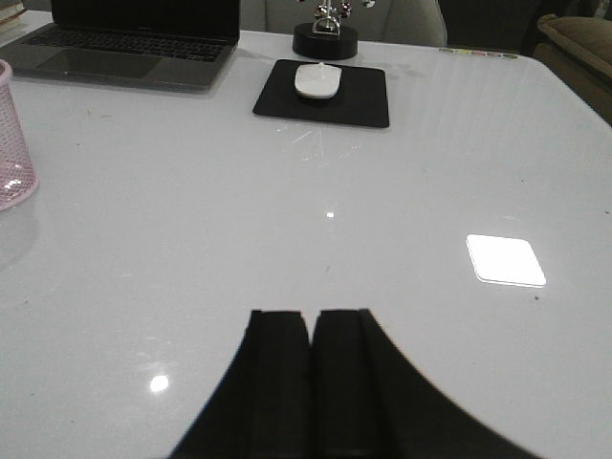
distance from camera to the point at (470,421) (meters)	0.072
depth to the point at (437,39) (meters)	0.871
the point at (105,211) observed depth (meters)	0.388
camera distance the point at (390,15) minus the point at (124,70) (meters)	0.314
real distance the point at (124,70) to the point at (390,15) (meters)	0.550
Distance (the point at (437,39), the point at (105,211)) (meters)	0.711
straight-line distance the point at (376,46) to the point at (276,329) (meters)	0.791
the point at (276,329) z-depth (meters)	0.105
